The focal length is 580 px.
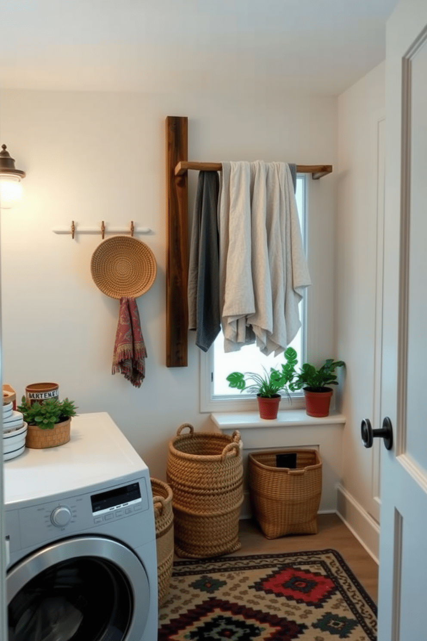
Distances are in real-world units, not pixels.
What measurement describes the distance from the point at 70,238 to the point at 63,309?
36 cm

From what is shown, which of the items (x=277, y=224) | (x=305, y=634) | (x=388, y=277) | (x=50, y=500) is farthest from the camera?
(x=277, y=224)

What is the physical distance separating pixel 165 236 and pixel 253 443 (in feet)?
3.86

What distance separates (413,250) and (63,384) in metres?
2.20

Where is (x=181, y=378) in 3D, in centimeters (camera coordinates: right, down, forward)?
(-17, 31, 310)

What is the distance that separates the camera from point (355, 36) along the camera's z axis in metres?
2.29

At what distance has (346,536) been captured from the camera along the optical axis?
2.94 metres

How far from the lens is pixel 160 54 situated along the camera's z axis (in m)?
2.45

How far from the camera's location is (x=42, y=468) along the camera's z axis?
6.27 feet

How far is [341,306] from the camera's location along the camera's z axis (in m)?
3.14

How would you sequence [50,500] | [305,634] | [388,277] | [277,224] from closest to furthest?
1. [388,277]
2. [50,500]
3. [305,634]
4. [277,224]

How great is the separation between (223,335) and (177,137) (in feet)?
3.39

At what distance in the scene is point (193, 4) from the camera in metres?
1.98

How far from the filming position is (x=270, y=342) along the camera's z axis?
2900 mm

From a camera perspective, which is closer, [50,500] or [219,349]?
[50,500]

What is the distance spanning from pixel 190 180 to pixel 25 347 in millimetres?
1202

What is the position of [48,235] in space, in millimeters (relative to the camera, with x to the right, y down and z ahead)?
(-828, -424, 2910)

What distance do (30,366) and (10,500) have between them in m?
1.37

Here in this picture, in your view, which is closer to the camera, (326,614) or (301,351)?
(326,614)

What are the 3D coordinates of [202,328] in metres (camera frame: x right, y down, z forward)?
(-0.05, 0.04, 2.85)

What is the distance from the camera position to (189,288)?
287 cm

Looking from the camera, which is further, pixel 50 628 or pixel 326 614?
pixel 326 614

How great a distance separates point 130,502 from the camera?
182cm
